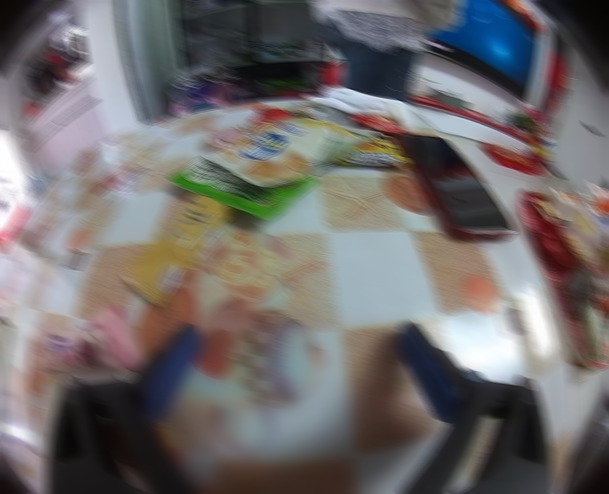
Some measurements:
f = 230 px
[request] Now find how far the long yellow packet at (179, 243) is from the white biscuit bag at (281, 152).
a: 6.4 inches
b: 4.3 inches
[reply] b
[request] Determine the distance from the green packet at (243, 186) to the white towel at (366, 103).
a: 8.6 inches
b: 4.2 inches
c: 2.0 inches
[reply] a
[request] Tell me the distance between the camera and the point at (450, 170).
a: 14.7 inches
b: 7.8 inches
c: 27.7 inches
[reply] b
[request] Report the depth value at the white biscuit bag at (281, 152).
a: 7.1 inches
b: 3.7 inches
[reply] a
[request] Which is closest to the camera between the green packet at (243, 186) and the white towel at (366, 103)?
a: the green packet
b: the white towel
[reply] a
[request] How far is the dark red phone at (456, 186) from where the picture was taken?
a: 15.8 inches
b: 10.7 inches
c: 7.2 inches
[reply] c
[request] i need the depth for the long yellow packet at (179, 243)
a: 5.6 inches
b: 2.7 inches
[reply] a
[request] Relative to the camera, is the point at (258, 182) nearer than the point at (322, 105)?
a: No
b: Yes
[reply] b
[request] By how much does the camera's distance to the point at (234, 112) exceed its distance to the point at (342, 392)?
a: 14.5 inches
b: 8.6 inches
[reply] b
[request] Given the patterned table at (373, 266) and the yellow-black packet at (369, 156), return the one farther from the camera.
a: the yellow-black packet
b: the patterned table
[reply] a
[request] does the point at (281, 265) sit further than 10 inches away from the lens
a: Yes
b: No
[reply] b
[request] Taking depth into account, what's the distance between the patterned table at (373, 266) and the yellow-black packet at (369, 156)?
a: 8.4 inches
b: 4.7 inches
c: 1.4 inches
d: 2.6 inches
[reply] b
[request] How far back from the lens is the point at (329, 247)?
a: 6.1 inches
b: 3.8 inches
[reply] a
